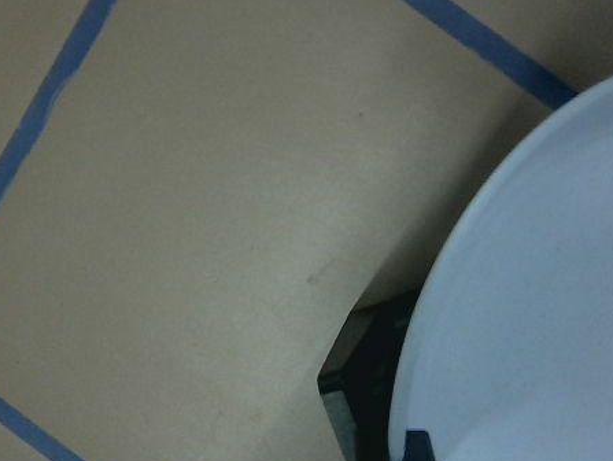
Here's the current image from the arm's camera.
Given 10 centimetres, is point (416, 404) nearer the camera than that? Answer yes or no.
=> No
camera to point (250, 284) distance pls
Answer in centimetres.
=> 26 centimetres
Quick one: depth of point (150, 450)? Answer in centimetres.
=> 28 centimetres
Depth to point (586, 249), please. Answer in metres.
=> 0.18 metres
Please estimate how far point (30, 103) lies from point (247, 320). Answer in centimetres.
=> 12 centimetres
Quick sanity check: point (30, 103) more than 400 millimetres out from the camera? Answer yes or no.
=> No
